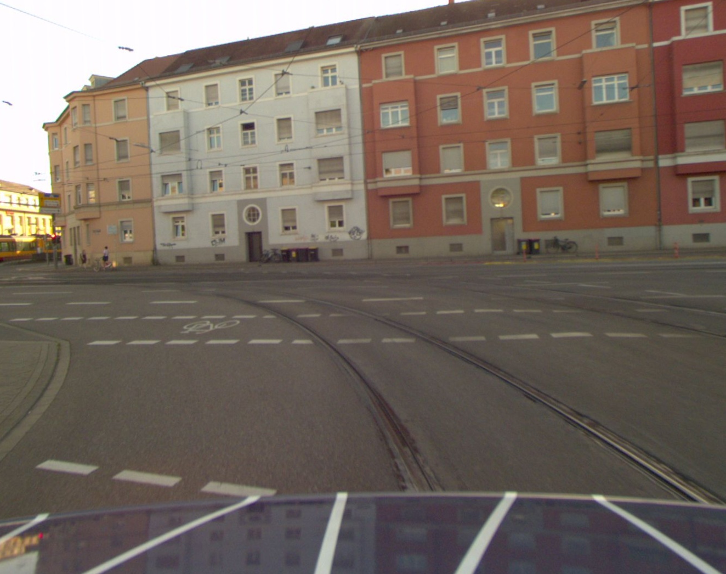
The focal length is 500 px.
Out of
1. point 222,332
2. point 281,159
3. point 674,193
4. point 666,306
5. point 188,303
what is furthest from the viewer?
point 281,159

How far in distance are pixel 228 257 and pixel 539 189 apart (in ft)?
75.7

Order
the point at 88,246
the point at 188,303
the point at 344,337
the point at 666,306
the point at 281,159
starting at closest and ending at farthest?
the point at 344,337, the point at 666,306, the point at 188,303, the point at 281,159, the point at 88,246

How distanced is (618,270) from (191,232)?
1233 inches

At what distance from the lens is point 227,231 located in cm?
3808

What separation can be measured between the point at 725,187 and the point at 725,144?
244 cm

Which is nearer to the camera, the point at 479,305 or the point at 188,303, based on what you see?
the point at 479,305

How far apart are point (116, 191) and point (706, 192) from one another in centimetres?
4235

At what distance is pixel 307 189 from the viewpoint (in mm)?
36043

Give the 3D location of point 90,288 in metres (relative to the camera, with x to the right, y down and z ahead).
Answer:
(-11.57, 0.03, 20.67)

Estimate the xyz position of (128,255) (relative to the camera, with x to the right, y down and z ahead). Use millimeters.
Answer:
(-19758, -2691, 40822)

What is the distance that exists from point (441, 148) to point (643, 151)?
11997mm

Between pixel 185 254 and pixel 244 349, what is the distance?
34.1m

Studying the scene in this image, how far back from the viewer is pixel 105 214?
135ft

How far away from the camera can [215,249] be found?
3862 cm

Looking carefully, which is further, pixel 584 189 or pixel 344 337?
pixel 584 189

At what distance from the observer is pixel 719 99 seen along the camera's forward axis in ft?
93.0

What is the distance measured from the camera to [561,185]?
3158cm

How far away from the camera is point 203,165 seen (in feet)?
125

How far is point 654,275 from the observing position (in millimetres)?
15098

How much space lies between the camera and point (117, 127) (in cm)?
3983

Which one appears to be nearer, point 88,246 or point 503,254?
point 503,254

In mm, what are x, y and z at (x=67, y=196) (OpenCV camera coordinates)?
(-30262, -9273, 49020)
